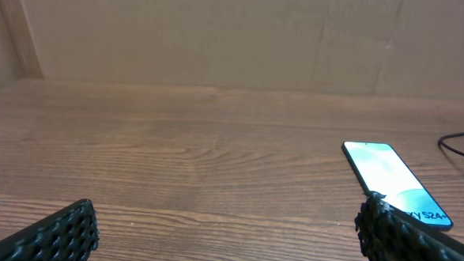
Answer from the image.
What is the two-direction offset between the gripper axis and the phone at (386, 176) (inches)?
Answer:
8.9 in right, then 5.8 in down
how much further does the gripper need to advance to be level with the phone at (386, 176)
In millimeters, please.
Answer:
209 mm
